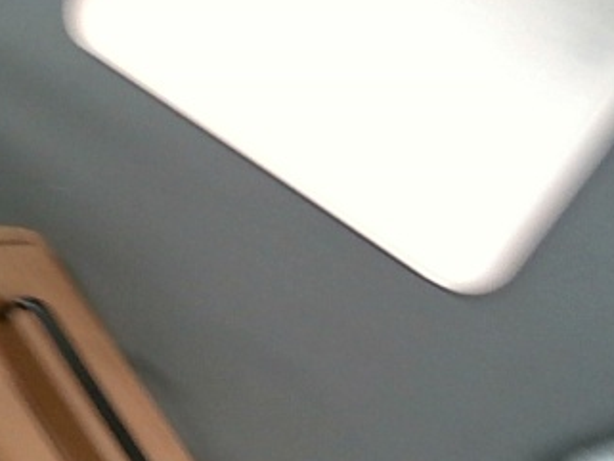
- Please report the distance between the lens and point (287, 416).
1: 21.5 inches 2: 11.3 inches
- 1: 21.5 inches
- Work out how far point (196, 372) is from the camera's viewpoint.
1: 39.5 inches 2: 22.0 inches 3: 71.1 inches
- 2: 22.0 inches
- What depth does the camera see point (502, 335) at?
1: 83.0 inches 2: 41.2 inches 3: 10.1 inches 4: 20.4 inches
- 4: 20.4 inches
